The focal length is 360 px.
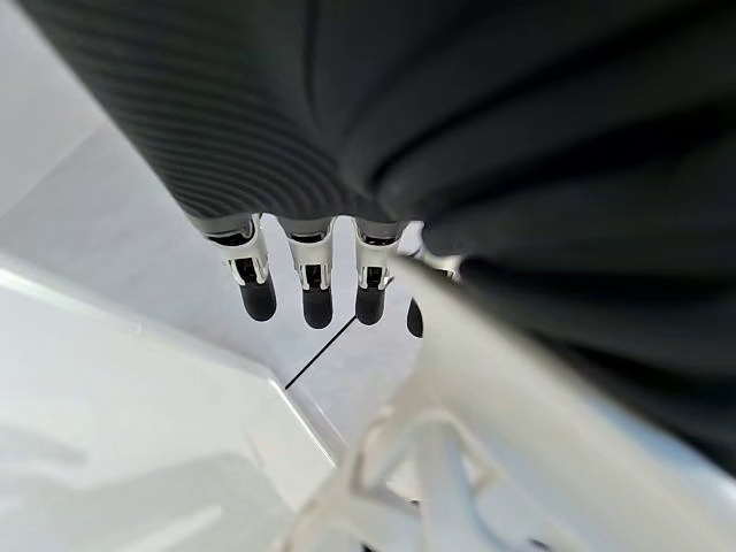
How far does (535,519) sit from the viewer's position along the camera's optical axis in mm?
75

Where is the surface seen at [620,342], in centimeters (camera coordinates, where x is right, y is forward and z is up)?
(4.1, 6.0, -0.8)

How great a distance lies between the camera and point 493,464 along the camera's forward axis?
7.8cm

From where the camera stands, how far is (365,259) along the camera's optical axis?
5.65 inches

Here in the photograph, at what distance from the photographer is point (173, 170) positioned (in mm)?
82

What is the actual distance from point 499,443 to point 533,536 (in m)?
0.020

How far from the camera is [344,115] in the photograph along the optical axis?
0.205 ft

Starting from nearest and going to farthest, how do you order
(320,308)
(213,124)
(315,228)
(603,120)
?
(603,120) < (213,124) < (315,228) < (320,308)

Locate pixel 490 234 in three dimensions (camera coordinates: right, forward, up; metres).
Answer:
(0.020, 0.064, 0.011)

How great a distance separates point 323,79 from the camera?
5.7cm

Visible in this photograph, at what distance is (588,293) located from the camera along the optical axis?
0.060 m

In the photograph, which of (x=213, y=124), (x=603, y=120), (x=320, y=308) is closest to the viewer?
(x=603, y=120)

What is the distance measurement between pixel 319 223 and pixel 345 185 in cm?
4.3

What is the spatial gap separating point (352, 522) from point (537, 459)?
0.158 feet

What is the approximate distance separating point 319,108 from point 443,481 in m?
0.080

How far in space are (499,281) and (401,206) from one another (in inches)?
0.99

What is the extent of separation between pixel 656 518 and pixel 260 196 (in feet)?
0.340

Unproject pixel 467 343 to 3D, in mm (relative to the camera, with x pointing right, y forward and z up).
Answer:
(20, 78, -10)

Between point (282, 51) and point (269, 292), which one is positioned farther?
point (269, 292)

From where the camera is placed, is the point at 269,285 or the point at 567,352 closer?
the point at 567,352

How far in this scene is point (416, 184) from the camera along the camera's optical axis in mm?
68

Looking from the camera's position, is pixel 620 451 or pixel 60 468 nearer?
pixel 620 451

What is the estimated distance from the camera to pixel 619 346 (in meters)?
0.061
